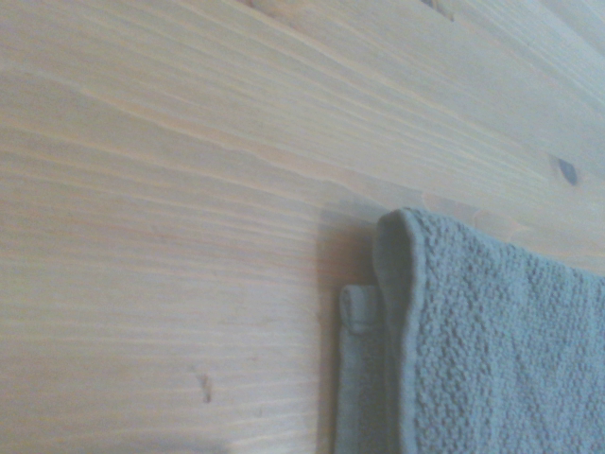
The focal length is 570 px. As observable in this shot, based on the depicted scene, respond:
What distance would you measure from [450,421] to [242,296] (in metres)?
0.08

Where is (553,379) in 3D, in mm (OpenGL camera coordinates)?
(112, -65, -256)

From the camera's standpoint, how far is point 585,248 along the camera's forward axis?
13.81 inches

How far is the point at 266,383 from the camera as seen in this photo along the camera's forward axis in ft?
0.57

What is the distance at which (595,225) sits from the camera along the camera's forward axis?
1.204 ft

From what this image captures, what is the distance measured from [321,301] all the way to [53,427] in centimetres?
9.2

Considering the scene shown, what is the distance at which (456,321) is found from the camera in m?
0.20

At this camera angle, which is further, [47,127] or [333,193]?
[333,193]

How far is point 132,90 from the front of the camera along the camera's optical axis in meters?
0.16

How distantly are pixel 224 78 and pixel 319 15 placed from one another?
0.189 feet

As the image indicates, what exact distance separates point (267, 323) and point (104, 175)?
6.6cm

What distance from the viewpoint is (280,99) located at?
0.20 meters

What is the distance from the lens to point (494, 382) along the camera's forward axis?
218 millimetres

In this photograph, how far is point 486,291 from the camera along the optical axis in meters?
0.22

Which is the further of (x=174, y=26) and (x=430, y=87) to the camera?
(x=430, y=87)

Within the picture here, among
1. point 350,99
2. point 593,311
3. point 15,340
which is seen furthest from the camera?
point 593,311

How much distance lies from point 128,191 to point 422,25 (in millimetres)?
173

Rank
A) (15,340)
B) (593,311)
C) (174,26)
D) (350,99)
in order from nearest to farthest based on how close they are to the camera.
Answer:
1. (15,340)
2. (174,26)
3. (350,99)
4. (593,311)

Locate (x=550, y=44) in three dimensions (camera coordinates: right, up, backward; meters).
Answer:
(0.157, 0.119, -0.362)

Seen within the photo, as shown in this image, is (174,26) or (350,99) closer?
(174,26)

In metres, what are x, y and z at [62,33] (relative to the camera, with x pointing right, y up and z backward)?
(-0.060, 0.051, -0.147)

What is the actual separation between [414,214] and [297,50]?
7.2 centimetres

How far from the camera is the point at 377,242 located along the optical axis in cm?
20.3
